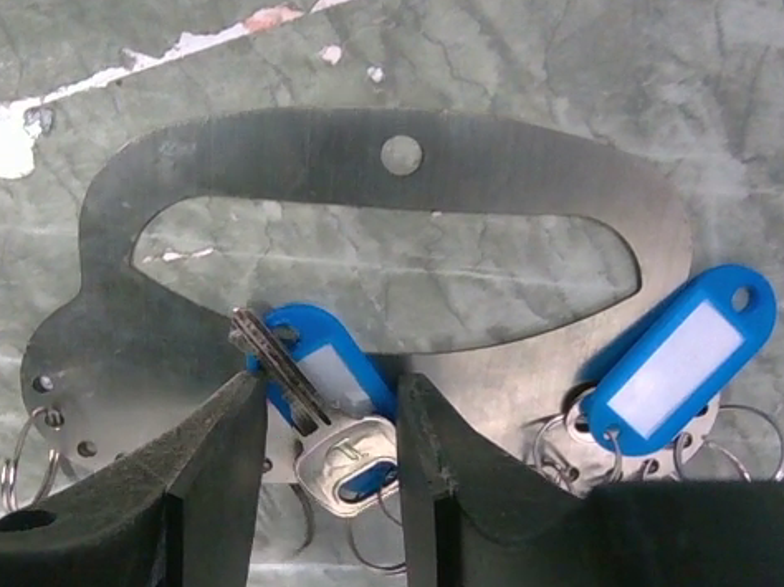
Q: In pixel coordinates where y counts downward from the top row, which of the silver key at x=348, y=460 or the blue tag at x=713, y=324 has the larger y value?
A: The silver key
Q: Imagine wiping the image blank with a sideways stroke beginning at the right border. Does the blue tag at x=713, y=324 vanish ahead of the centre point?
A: Yes
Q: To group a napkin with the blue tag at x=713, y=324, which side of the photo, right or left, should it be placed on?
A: Right
